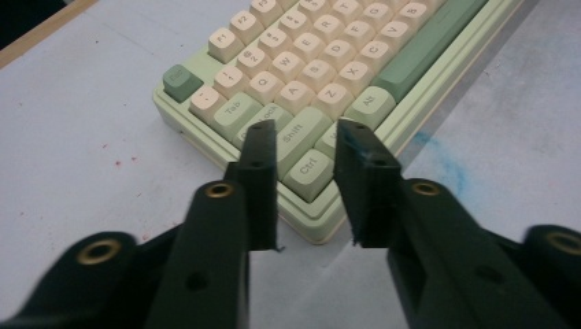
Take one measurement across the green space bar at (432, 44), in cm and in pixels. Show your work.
Actual size ≈ 1.7 cm
Edges: (418, 32), (441, 52)
Apparent size = √((441 − 418)² + (52 − 32)²) = 30 px
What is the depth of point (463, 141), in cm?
15.8
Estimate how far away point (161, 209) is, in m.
0.178
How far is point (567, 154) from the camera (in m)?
0.143
